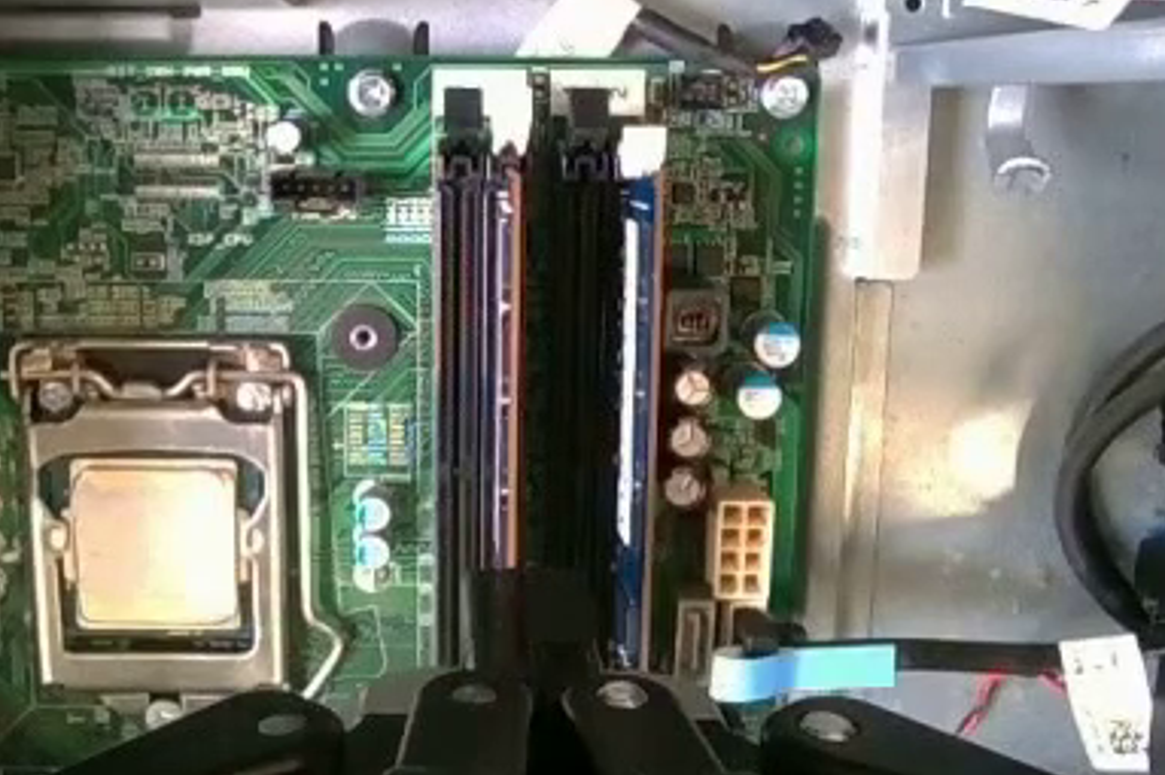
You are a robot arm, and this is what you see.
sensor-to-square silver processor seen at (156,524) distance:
217 millimetres.
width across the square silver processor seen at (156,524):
31 millimetres.
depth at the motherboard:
217 millimetres.
